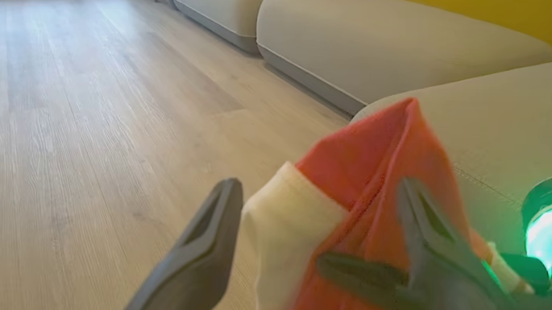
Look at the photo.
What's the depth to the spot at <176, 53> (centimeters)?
208.4 centimeters
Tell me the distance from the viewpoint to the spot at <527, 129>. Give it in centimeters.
57.6 centimeters
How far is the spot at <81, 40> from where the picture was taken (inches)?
87.4 inches
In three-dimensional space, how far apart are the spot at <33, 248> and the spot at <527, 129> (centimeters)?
99.2 centimeters
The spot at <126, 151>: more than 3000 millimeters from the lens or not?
No
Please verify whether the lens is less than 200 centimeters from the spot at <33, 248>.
Yes
